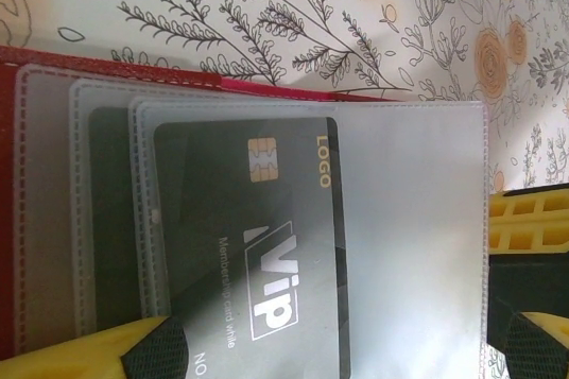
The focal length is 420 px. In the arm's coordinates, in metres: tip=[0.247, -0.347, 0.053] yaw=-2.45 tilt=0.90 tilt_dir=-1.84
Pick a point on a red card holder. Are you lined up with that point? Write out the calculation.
Red card holder: at (10, 192)
Spot straight below the gripper: (282, 313)
Error right in the picture ≈ -0.057 m
Error up in the picture ≈ 0.033 m
Picture right, in the arm's axes = (cos(yaw), sin(yaw)) = (cos(-2.45), sin(-2.45)) = (-0.770, -0.638)
Picture up, in the arm's axes = (-sin(yaw), cos(yaw)) = (0.638, -0.770)
Move = error right · picture right + error up · picture up = -0.057 · (-0.770, -0.638) + 0.033 · (0.638, -0.770) = (0.065, 0.011) m
Goal = tip + move = (0.247, -0.347) + (0.065, 0.011) = (0.312, -0.336) m
Distance to move = √(0.065² + 0.011²) = 0.066 m
Lined up (within 0.02 m)? 0.066 ≥ 0.02, so no
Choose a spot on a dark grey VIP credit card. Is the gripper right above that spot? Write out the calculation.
Dark grey VIP credit card: at (259, 235)
Spot straight below the gripper: (282, 313)
Error right in the picture ≈ -0.008 m
Error up in the picture ≈ 0.022 m
Picture right, in the arm's axes = (cos(yaw), sin(yaw)) = (cos(-2.45), sin(-2.45)) = (-0.770, -0.638)
Picture up, in the arm's axes = (-sin(yaw), cos(yaw)) = (0.638, -0.770)
Move = error right · picture right + error up · picture up = -0.008 · (-0.770, -0.638) + 0.022 · (0.638, -0.770) = (0.020, -0.012) m
Goal = tip + move = (0.247, -0.347) + (0.020, -0.012) = (0.267, -0.359) m
Distance to move = √(0.020² + (-0.012)²) = 0.023 m
Lined up (within 0.02 m)? 0.023 ≥ 0.02, so no
